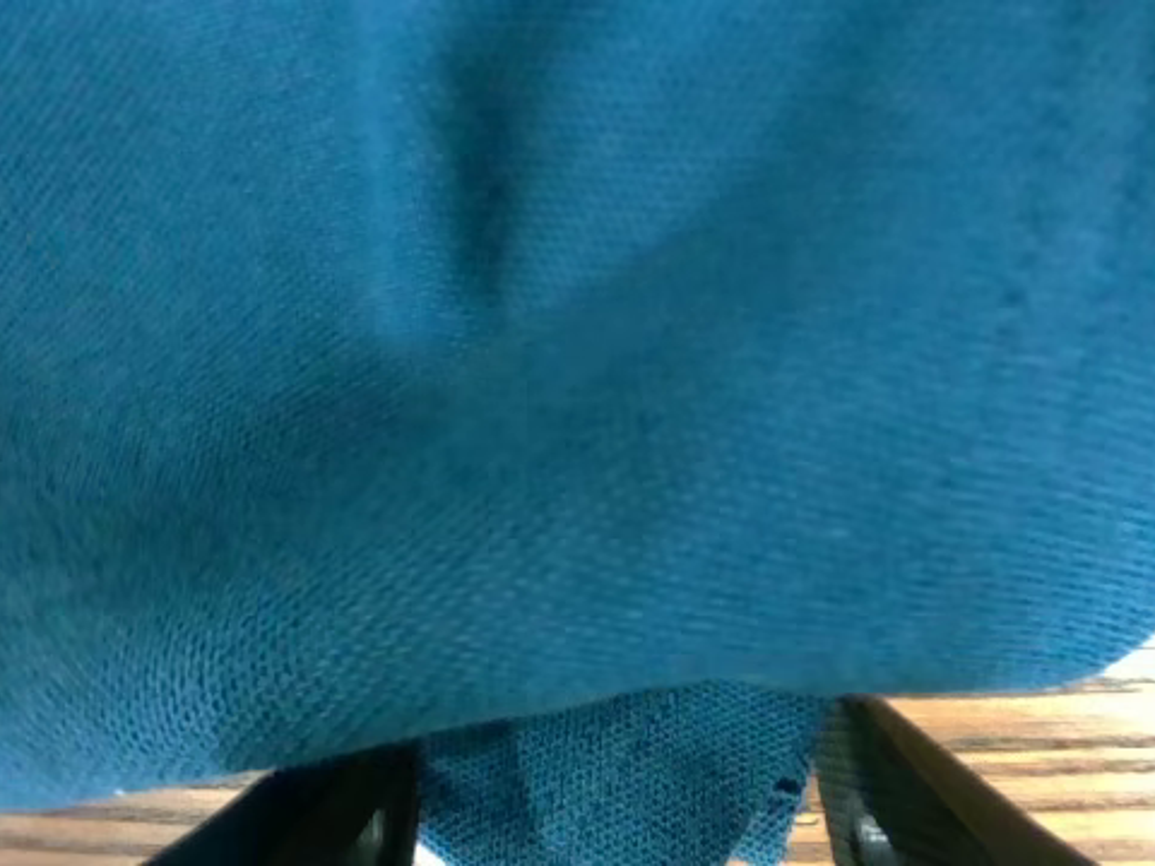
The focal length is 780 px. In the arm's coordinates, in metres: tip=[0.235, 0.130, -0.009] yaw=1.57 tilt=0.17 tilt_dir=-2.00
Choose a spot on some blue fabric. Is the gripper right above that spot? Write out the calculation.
Blue fabric: pixel (699, 448)
Where the gripper would land: (633, 717)
Error right in the image ~ 0.007 m
Error up in the image ~ 0.041 m
Image right, in the arm's axes = (cos(yaw), sin(yaw)) = (cos(1.57), sin(1.57)) = (0.001, 1.000)
Image up, in the arm's axes = (-sin(yaw), cos(yaw)) = (-1.000, 0.001)
Move = error right * image right + error up * image up = 0.007 * (0.001, 1.000) + 0.041 * (-1.000, 0.001) = (-0.041, 0.007) m
Target = tip + move = (0.235, 0.130) + (-0.041, 0.007) = (0.194, 0.137) m
Length of the move = sqrt((-0.041)**2 + 0.007**2) = 0.042 m
Lined up (within 0.02 m)? 0.042 >= 0.02, so no
